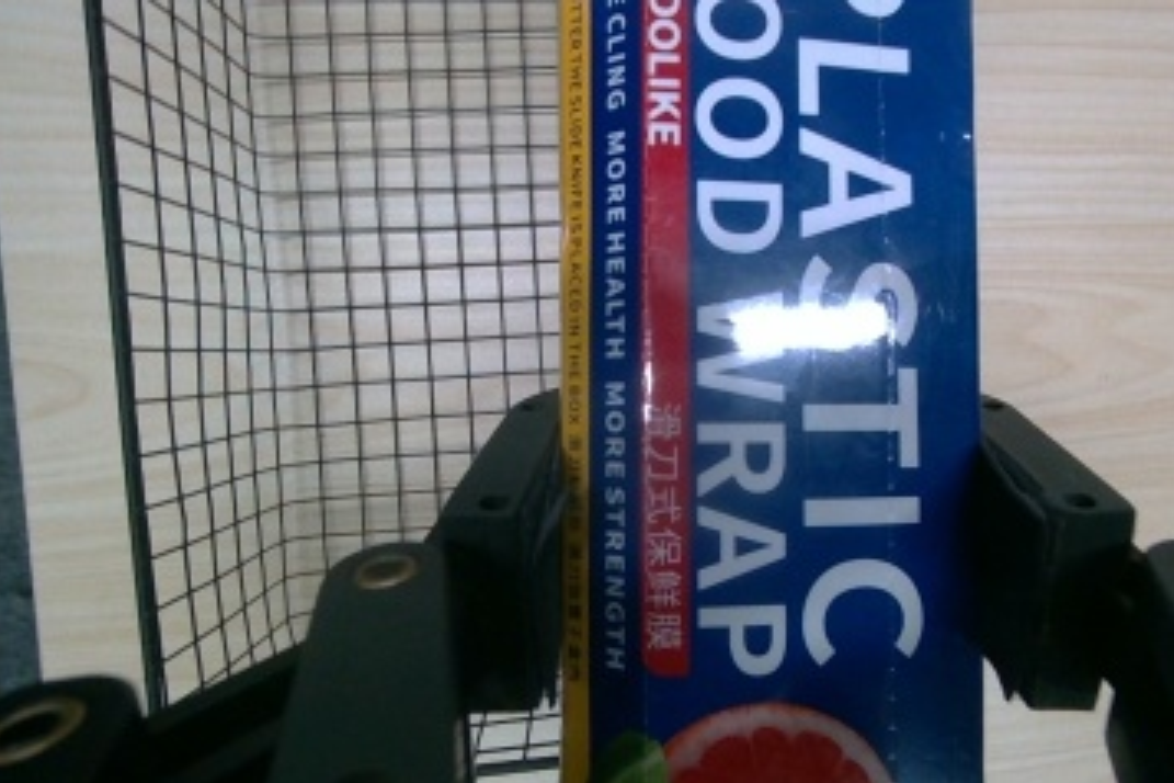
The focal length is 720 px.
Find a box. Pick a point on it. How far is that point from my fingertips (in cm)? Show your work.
Where the fingertips would meet: at (748, 442), depth ≈ 11.4 cm
Box: at (771, 258), depth ≈ 8.1 cm
Forward = object depth − fingertip depth = 8.1 − 11.4 = -3.3 cm
Right of the fingertips ≈ 0.0 cm
Down from the fingertips ≈ -2.3 cm
Straight-line distance = √(forward² + right² + down²) = √((-3.3)² + 0.0² + (-2.3)²) = 4.0 cm
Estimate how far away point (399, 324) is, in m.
0.25
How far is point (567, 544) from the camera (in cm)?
8.0
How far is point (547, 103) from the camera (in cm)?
24.6
